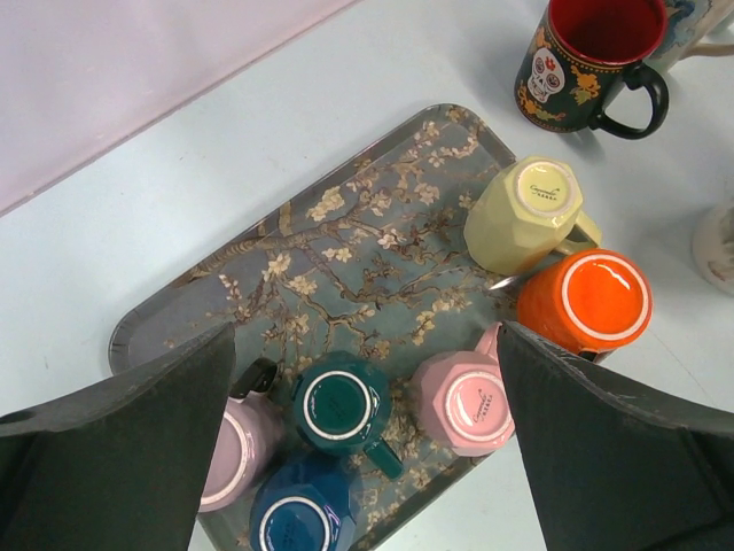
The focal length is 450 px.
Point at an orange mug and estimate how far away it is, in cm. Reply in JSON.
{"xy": [587, 303], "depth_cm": 35.6}
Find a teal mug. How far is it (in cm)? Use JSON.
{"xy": [342, 406], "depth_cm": 31.2}
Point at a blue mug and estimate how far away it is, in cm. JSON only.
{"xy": [304, 507], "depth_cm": 29.8}
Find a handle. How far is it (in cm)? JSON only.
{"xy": [638, 75], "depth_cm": 39.3}
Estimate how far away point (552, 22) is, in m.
0.39
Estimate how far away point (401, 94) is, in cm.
50.3
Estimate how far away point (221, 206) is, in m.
0.48
